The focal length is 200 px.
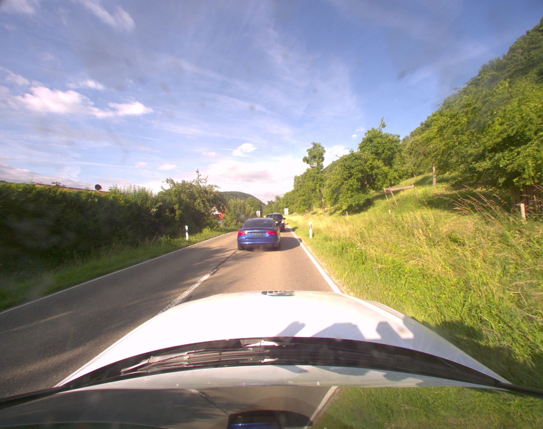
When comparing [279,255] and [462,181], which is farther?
[462,181]

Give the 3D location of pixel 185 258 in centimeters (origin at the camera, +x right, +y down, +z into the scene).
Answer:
(-331, 164, 747)

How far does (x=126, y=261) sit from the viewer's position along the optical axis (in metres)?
7.05

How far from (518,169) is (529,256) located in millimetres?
3616

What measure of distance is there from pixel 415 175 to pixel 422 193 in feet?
135

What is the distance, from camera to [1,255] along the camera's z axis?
7178mm

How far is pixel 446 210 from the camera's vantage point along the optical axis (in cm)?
1132

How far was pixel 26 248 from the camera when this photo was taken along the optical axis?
25.9ft

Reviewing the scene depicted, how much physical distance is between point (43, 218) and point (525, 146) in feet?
55.2

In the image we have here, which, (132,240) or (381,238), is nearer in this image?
(381,238)

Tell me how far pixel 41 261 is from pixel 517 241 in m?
14.4

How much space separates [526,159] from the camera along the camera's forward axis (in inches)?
214

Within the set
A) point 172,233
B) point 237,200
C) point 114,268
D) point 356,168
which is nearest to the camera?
point 114,268

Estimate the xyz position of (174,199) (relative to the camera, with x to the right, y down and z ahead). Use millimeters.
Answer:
(-7711, -1052, 15497)

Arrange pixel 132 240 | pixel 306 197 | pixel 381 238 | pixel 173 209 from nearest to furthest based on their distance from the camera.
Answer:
pixel 381 238 → pixel 132 240 → pixel 173 209 → pixel 306 197

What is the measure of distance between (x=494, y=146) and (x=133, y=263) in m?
13.8

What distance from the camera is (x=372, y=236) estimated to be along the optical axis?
27.9 ft

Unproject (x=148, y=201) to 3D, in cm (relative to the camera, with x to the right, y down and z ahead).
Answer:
(-888, -81, 1420)

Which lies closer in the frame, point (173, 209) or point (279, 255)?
point (279, 255)

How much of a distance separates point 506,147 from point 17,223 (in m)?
17.2

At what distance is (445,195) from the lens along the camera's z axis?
1462 centimetres

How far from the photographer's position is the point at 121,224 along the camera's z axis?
1236 centimetres

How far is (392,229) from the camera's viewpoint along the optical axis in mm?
7940
